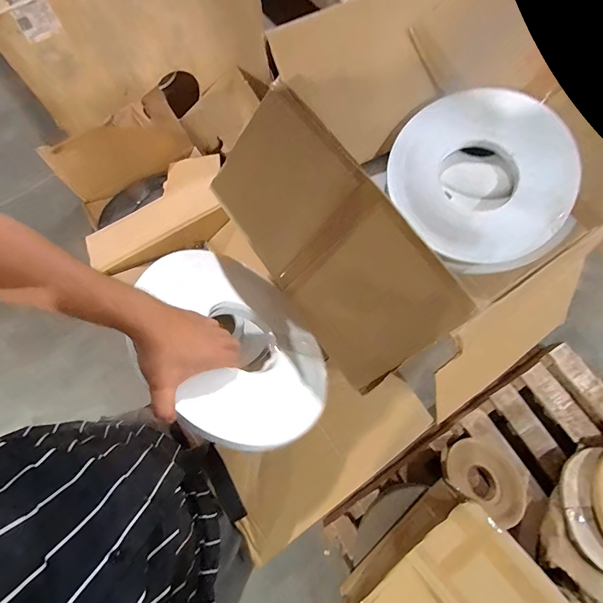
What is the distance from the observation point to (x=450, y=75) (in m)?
0.616

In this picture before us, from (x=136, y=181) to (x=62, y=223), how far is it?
60.2 cm

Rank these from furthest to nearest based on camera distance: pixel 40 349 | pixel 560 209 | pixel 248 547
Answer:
pixel 40 349, pixel 248 547, pixel 560 209

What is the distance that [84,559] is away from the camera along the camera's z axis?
0.268m

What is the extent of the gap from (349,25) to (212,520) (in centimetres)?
79.9

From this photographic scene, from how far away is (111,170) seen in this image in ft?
3.836

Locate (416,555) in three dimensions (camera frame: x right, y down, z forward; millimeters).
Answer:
(293, 645, 867)

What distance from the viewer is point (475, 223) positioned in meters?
0.540

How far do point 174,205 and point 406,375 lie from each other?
1063mm

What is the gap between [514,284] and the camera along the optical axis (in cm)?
54.2

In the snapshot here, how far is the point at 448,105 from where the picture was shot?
0.553 meters

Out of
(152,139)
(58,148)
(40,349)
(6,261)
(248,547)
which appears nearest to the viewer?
(6,261)

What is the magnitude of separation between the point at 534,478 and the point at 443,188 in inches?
48.05

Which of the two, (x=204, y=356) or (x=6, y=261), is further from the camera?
(x=204, y=356)

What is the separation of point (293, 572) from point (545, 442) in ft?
3.372

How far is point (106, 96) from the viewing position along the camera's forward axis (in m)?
1.233

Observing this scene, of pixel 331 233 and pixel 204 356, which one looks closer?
pixel 204 356

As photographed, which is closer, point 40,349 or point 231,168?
point 231,168

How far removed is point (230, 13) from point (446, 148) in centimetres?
119.8

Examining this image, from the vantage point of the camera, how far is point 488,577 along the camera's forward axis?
832 millimetres

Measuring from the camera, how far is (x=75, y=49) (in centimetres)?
106.1

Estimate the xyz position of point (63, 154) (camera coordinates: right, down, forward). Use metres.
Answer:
(-0.733, -0.452, 1.051)

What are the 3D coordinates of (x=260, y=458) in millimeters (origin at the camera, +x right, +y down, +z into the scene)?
(-79, 304, 660)
